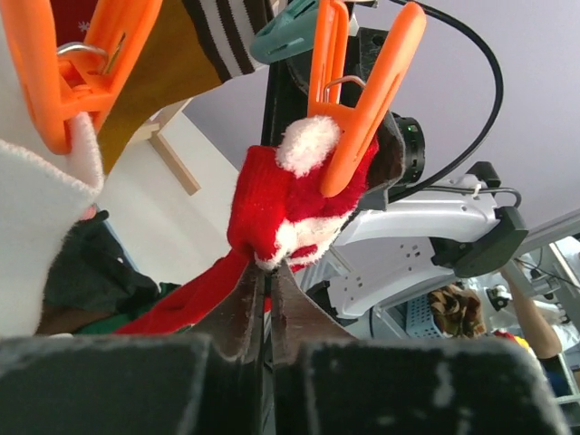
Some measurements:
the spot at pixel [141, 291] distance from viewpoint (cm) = 44.1
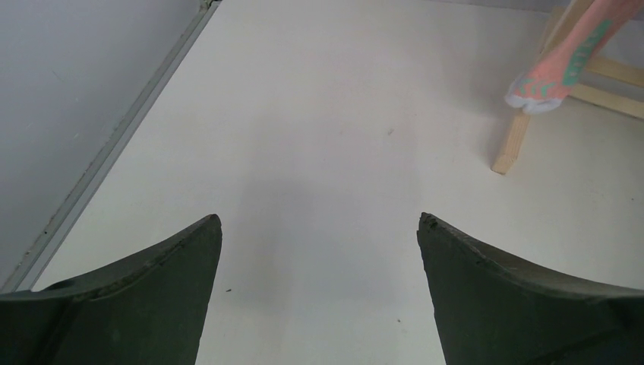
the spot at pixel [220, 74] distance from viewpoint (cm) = 36.0
